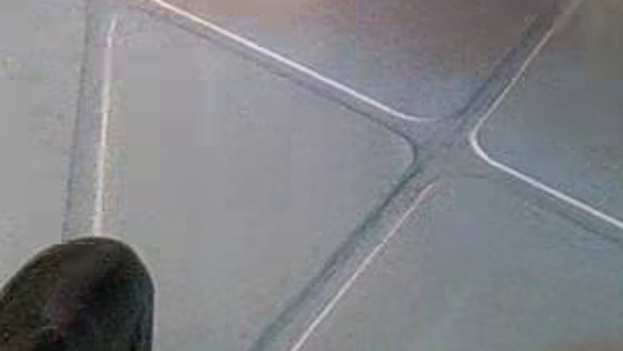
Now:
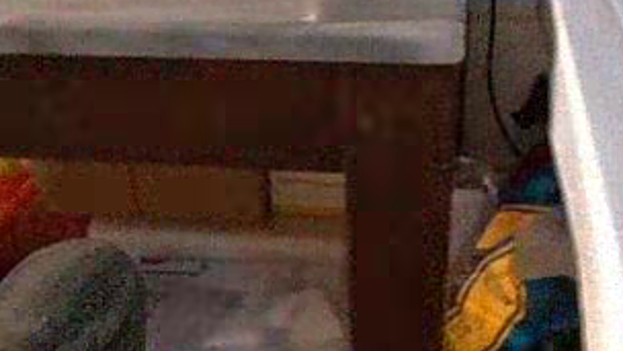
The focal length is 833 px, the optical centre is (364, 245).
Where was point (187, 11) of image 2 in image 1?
out of view
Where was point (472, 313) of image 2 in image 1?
hidden
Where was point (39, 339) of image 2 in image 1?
on the gripper
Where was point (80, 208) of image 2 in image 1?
out of view
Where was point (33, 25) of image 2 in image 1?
out of view
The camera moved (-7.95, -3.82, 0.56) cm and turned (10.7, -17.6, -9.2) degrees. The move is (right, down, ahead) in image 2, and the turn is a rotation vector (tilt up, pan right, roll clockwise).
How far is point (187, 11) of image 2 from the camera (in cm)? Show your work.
In image 1: out of view, so can't triangulate
Depth by eye ≈ 43.6 cm
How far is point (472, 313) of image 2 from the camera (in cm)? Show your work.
In image 1: hidden, so can't triangulate
Depth by eye ≈ 83.8 cm
